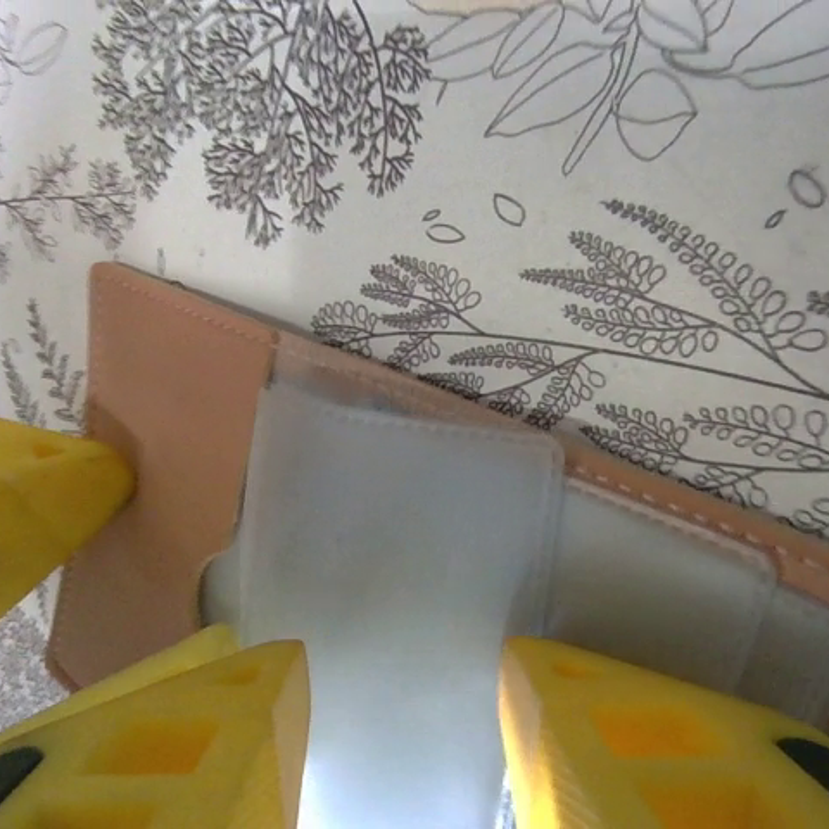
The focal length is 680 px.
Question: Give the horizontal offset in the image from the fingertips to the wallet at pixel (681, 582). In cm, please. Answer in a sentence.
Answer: With respect to the gripper tips, the lateral displacement of the wallet at pixel (681, 582) is 3.4cm to the right.

